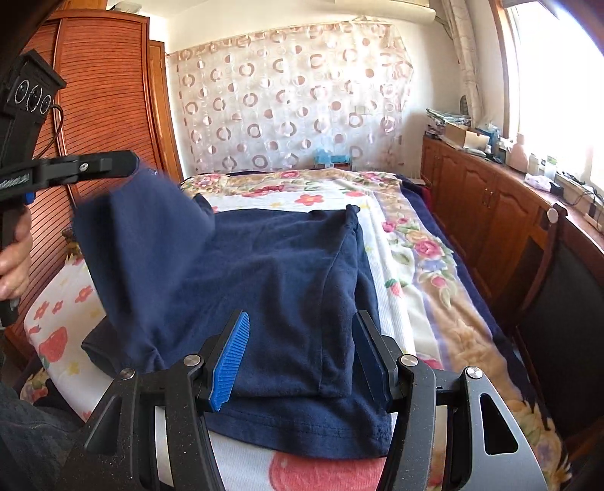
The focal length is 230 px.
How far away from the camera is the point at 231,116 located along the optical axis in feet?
5.71

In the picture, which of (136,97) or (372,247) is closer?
(372,247)

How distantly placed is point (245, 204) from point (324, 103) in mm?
1706

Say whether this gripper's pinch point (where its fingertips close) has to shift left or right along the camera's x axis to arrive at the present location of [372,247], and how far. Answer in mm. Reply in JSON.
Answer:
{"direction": "right", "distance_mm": 93}

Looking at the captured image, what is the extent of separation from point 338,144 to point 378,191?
3.155 ft

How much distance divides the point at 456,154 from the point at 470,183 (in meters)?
0.26

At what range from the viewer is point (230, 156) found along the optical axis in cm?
196.6

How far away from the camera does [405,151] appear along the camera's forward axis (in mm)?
1754

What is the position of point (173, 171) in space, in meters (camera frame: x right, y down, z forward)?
(-1.229, -0.834, 1.916)

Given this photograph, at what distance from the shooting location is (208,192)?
48.35 inches

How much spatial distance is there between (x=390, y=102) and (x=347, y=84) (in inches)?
15.19

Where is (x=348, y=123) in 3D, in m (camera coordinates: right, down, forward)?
(0.409, -1.131, 1.708)

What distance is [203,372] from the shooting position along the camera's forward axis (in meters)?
0.07

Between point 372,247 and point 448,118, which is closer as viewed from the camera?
point 372,247

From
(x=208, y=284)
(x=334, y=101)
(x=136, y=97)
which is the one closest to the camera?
(x=208, y=284)

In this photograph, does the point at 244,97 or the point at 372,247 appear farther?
the point at 244,97

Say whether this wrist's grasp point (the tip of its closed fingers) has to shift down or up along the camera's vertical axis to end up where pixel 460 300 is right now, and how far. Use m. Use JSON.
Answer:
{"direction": "down", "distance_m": 0.072}

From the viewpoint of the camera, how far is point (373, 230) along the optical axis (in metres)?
0.33

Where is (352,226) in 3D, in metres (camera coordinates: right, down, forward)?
(0.066, -0.040, 0.287)

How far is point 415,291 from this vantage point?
528 mm

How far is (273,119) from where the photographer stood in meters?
1.75

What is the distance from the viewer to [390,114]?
1576mm

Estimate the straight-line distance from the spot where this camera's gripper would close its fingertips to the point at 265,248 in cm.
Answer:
15.1

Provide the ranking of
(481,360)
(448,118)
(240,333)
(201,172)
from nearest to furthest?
(240,333), (481,360), (448,118), (201,172)

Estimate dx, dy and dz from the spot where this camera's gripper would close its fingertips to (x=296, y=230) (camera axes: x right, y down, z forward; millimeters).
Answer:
(-6, -71, 163)

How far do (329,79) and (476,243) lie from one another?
1.63 meters

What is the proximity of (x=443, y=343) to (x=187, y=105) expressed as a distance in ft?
8.04
